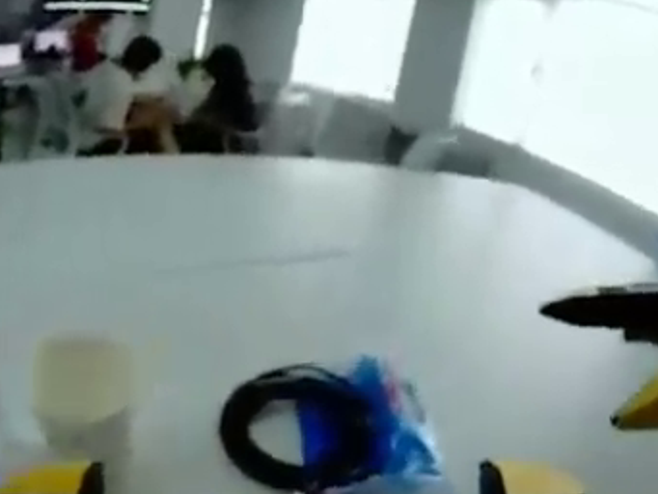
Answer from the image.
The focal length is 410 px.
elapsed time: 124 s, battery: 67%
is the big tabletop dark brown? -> no, the tabletop is white.
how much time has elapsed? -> 124 seconds
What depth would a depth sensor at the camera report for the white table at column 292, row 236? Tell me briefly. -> Around 64.1 centimeters.
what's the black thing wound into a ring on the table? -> looks like a coiled cable
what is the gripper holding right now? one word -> nothing
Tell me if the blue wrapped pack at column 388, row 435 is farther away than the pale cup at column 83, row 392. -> Yes.
